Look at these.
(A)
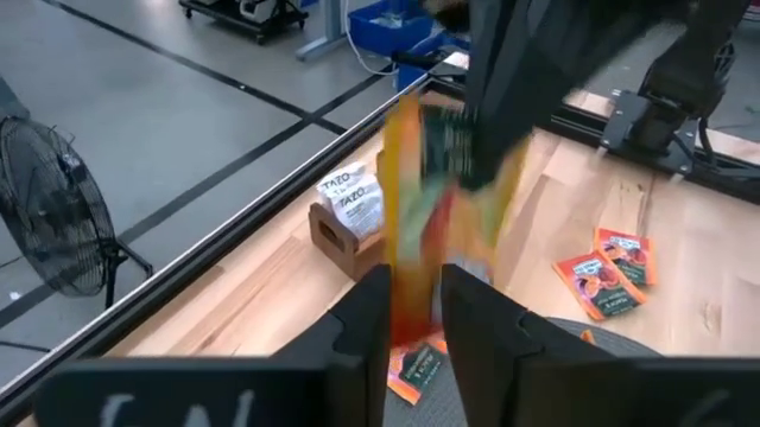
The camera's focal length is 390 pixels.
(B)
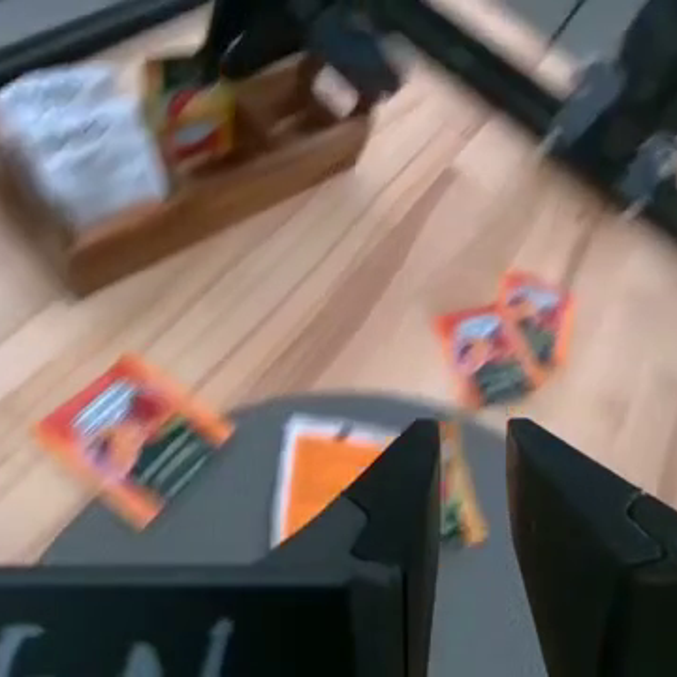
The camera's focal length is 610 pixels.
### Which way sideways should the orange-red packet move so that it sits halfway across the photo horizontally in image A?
left

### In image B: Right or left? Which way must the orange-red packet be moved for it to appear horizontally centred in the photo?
right

